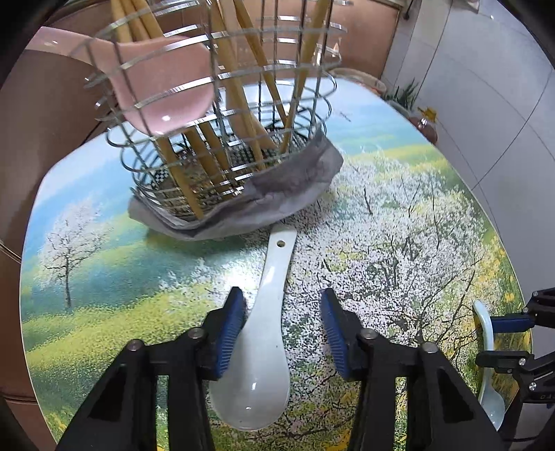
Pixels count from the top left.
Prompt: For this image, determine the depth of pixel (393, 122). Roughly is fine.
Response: 24 cm

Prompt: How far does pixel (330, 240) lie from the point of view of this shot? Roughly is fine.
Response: 15 cm

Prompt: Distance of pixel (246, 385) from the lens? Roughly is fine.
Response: 9 cm

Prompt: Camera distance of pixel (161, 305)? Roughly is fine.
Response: 12 cm

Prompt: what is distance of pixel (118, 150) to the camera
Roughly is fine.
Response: 18 cm

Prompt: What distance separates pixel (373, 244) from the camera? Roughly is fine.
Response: 15 cm

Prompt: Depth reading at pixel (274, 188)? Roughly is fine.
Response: 12 cm

